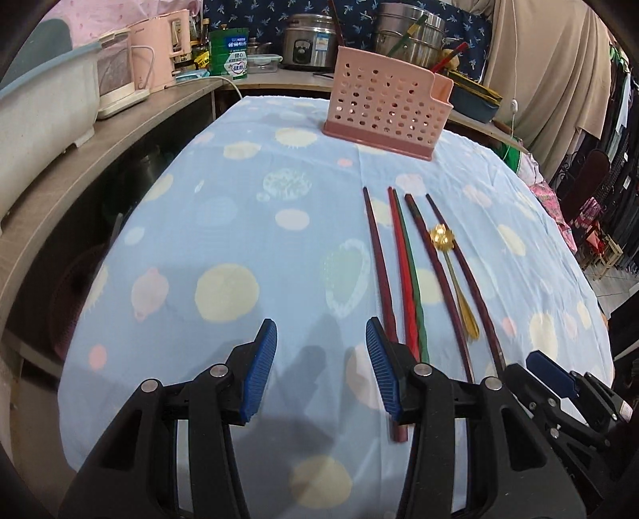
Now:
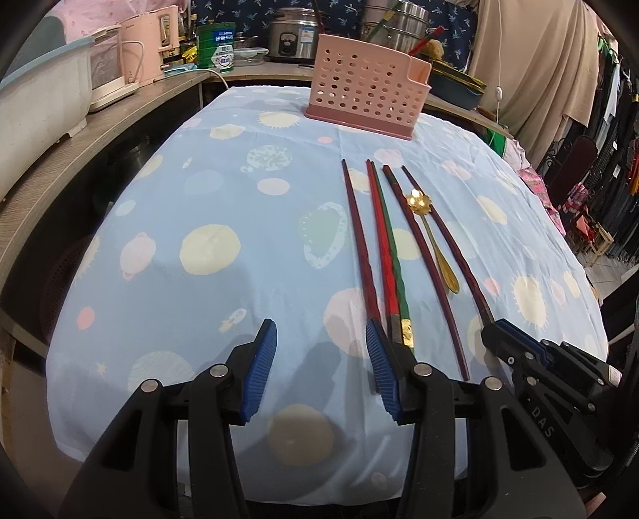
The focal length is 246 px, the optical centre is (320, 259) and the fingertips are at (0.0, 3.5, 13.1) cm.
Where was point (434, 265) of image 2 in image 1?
[456, 309]
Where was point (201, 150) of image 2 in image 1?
[213, 172]
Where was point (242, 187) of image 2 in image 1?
[258, 219]
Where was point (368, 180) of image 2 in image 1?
[391, 211]
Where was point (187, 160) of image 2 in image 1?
[199, 183]
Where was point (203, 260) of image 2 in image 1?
[220, 304]
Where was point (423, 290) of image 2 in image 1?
[444, 337]
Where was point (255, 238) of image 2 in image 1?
[274, 281]
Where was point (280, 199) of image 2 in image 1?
[299, 234]
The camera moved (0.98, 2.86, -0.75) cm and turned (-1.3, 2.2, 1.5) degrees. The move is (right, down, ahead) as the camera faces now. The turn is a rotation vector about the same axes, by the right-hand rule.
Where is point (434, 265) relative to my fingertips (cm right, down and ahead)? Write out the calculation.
Match in image 1: (456, 309)
Lens distortion: too large to triangulate
Estimated depth ≈ 18.6 cm
Right of the camera ≈ 9.4 cm
Down from the camera ≈ 0.5 cm
Offset = (right, down, depth) - fingertips = (9.4, 0.5, 18.6) - (0.0, 3.5, 13.1) = (9.4, -3.0, 5.5) cm
Would closing now pinch that exact spot? no
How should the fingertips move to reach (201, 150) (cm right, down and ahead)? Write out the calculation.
Match in image 1: (213, 172)
Lens distortion: too large to triangulate
Estimated depth ≈ 25.0 cm
Right of the camera ≈ -14.3 cm
Down from the camera ≈ -13.0 cm
Offset = (right, down, depth) - fingertips = (-14.3, -13.0, 25.0) - (0.0, 3.5, 13.1) = (-14.3, -16.5, 11.9) cm
Would closing now pinch that exact spot? no
